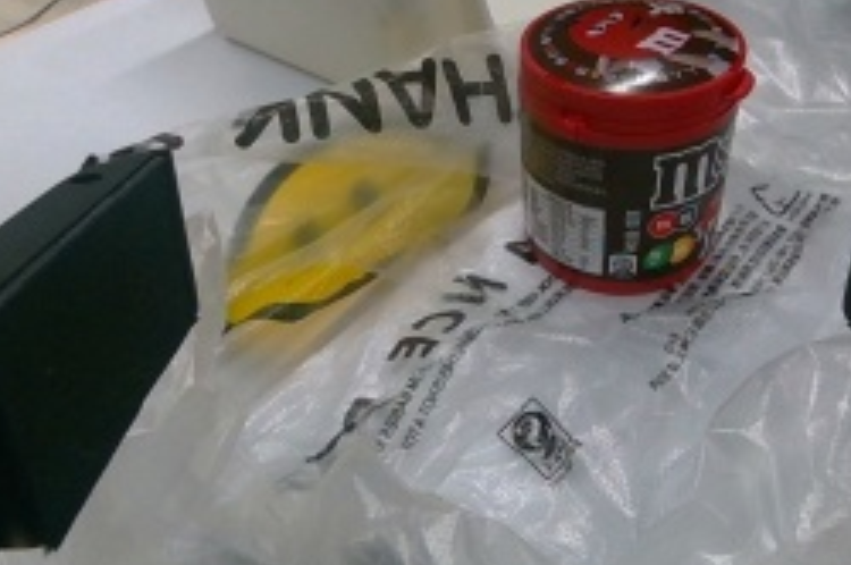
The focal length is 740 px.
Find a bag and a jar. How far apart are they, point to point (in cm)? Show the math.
Bag: at (566, 474), depth ~ 18.5 cm
Jar: at (624, 144), depth ~ 19.8 cm
Gap in the image plane ~ 8.5 cm
Depth gap = 19.8 - 18.5 = 1.3 cm
Total distance = sqrt(gap in the image plane**2 + depth gap**2) = sqrt(8.5**2 + 1.3**2) = 8.6 cm
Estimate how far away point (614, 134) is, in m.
0.20
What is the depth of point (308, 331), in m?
0.23
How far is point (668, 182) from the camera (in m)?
0.20
